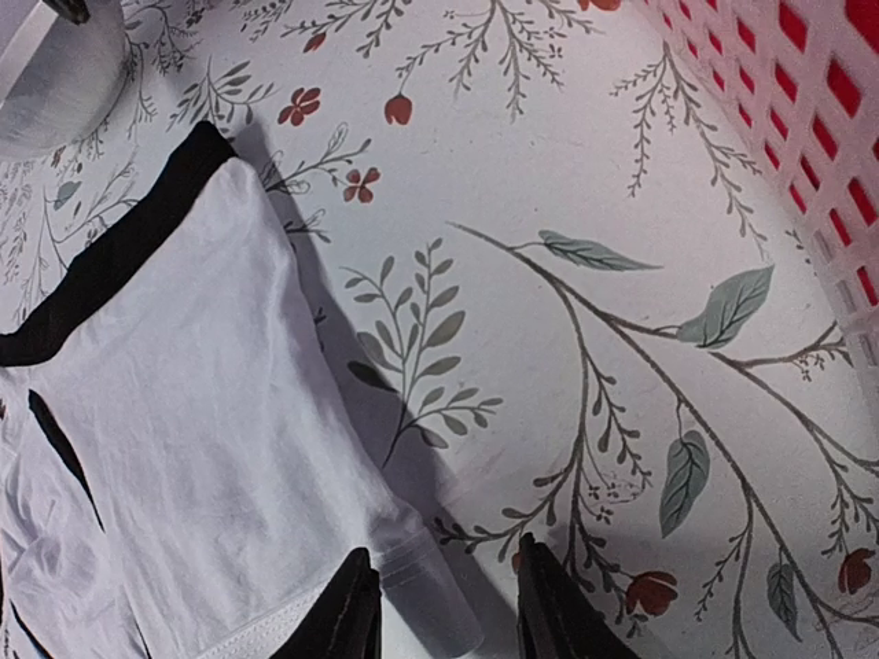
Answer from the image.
If the underwear near (x=180, y=413) were pushed sideways toward the image's nearest edge, would it go left or right?
Answer: Left
Would tapping the underwear near (x=180, y=413) from the right move it closer to the middle of the image?
Answer: No
